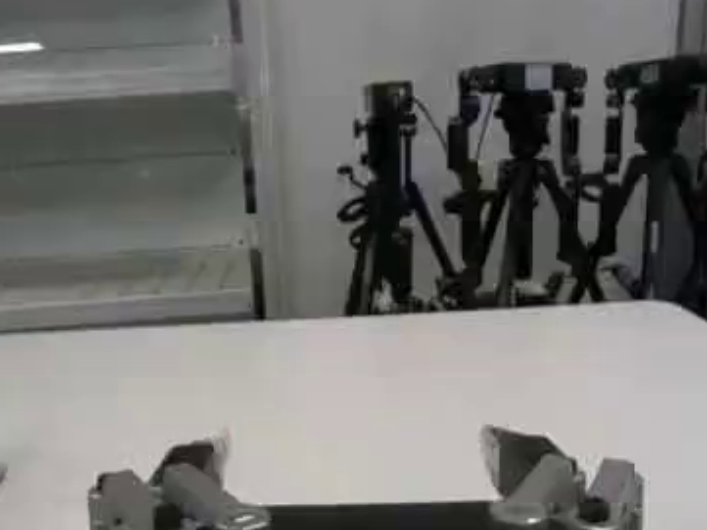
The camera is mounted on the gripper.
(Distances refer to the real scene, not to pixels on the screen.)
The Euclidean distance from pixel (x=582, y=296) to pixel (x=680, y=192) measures 26.8 cm.
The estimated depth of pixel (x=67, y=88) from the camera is 102.9 cm.
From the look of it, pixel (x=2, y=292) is 119.0 cm from the camera.
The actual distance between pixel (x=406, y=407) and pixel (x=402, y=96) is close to 69.4 cm.
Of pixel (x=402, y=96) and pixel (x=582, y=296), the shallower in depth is pixel (x=402, y=96).
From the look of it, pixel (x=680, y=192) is 126.0 cm from the camera.
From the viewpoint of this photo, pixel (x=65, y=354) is 65.8 cm away.
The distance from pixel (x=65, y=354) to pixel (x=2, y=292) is 64.1 cm.
